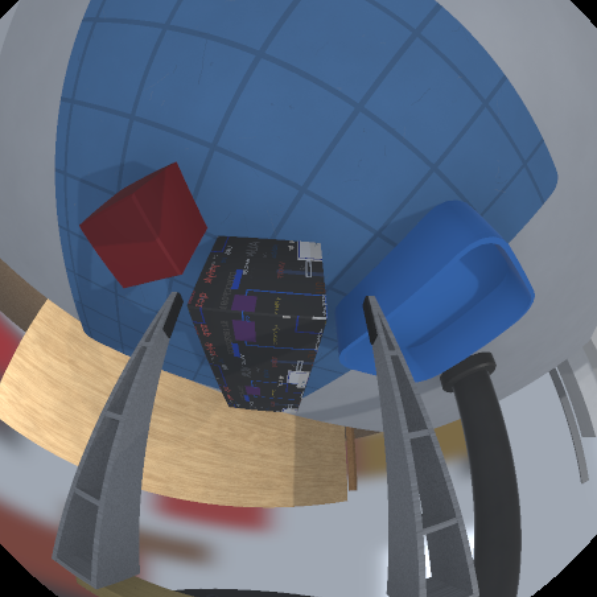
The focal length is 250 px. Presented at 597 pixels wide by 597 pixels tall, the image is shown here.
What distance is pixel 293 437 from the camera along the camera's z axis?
73.5 centimetres

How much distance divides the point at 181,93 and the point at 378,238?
0.14 meters

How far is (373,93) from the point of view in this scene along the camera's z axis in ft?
0.27

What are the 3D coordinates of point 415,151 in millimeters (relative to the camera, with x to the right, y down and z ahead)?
(63, -77, 103)

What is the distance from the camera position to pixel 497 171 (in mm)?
103

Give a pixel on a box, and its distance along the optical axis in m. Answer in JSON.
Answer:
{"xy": [260, 318], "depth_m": 0.109}

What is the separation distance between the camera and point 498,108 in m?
0.07

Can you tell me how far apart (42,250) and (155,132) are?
0.19m

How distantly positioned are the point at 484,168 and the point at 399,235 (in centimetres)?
7.3

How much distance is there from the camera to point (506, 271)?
0.16 metres

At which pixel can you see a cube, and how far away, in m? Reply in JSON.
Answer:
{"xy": [147, 229], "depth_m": 0.089}

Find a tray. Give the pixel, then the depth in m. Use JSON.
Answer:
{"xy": [447, 305], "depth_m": 0.189}

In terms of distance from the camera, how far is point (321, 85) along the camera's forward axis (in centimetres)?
8.2

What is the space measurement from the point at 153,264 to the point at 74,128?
11.5cm

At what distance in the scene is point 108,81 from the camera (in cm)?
6.5

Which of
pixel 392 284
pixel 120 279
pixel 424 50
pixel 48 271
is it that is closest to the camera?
pixel 424 50

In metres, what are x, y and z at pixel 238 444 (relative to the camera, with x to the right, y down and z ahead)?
(-0.166, 0.414, 0.596)

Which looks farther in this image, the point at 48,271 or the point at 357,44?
the point at 48,271

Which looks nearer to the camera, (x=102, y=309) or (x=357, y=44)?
(x=357, y=44)

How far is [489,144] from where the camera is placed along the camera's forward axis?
9.2 cm
